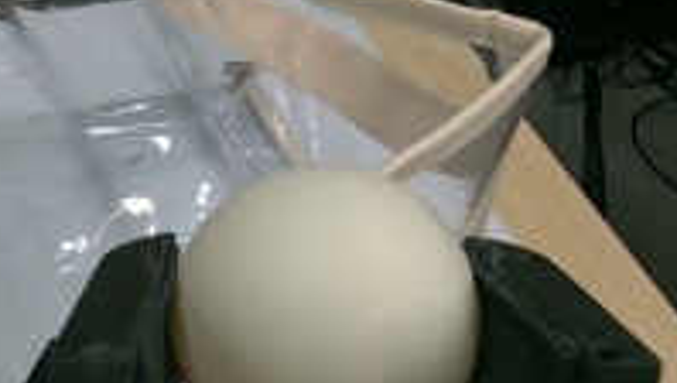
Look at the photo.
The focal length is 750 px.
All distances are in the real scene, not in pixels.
Question: What's the length of the vector from pixel [107, 343] to pixel [559, 87]?
Answer: 1638 mm.

Question: Find out if the white ball near [323, 316] is farther than 45 mm from the camera
Write 1 for yes and 0 for no.
Answer: 1

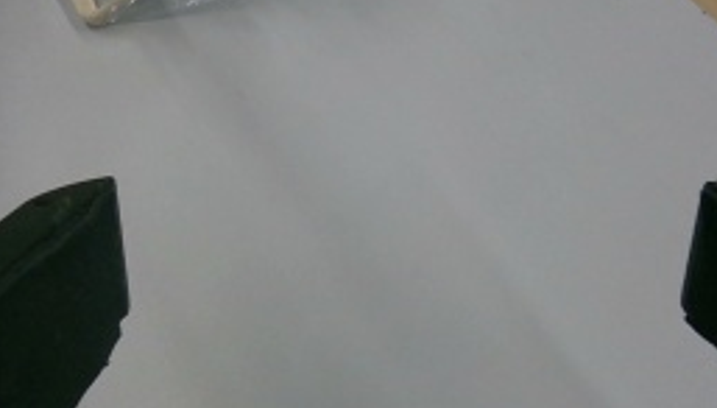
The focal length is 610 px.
Question: What's the length of the vector from pixel [179, 76] to pixel [564, 311]?
Answer: 203 mm.

Question: Find out if pixel [564, 311] is farther than 100 mm from the camera
Write 1 for yes and 0 for no.
Answer: 1

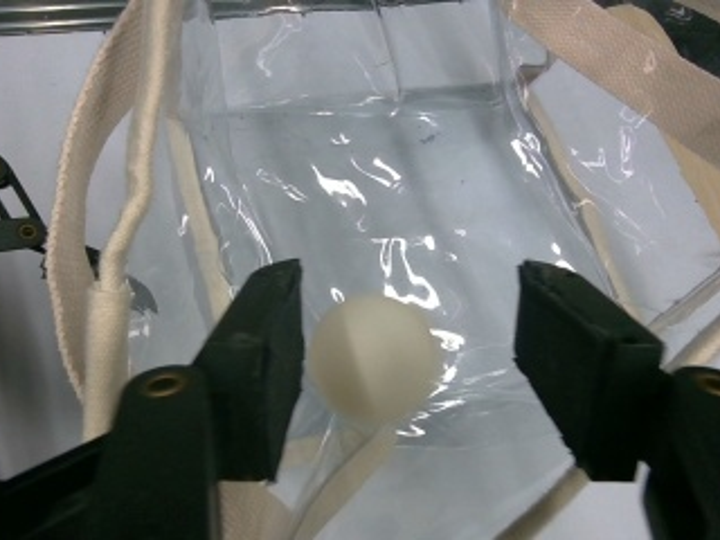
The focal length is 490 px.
Question: What's the length of the vector from pixel [84, 104] to pixel [502, 237]?
Answer: 246 mm.

Question: Find out if pixel [622, 421] is farther than 160 mm from the camera
Write 1 for yes and 0 for no.
Answer: 0

